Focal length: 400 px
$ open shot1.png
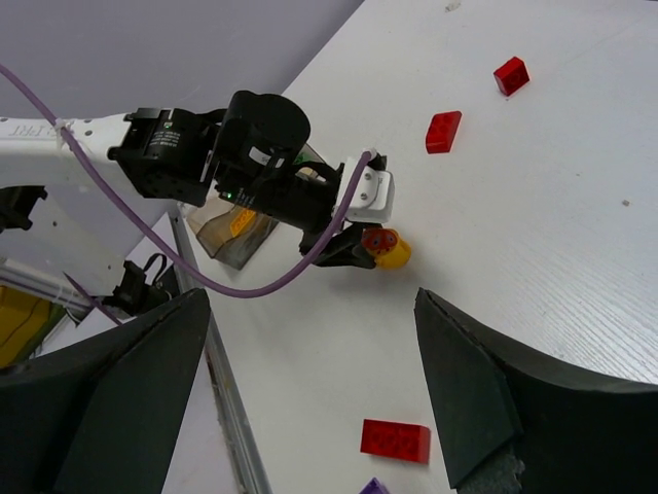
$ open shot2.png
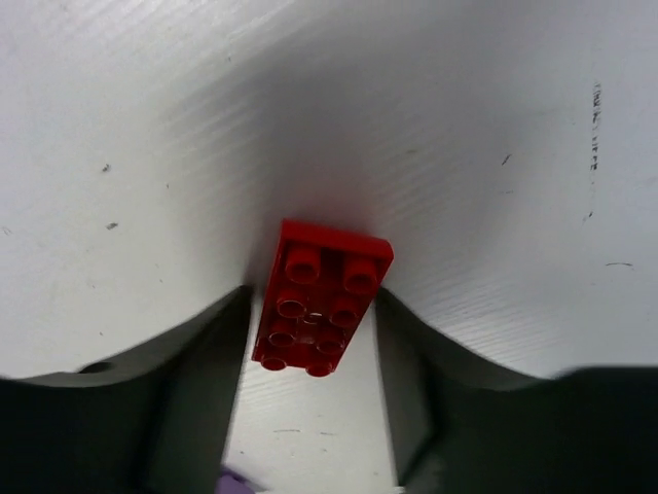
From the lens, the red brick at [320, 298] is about 0.124 m away.
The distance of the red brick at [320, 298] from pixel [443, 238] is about 0.045 m.
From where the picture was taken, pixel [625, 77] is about 0.095 m away.
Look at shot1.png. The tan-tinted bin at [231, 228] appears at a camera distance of 0.669 m.
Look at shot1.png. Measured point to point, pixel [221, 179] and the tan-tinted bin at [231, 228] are 0.294 m apart.
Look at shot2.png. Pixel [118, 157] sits 0.110 m from the camera.
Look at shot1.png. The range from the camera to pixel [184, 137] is 0.355 m.
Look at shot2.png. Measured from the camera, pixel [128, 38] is 0.089 m away.
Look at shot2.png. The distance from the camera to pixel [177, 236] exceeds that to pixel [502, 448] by 0.078 m.
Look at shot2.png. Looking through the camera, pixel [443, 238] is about 0.130 m away.
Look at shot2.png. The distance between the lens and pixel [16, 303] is 0.154 m.
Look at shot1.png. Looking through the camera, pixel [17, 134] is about 0.372 m away.
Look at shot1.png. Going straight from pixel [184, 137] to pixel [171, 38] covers 0.568 m.
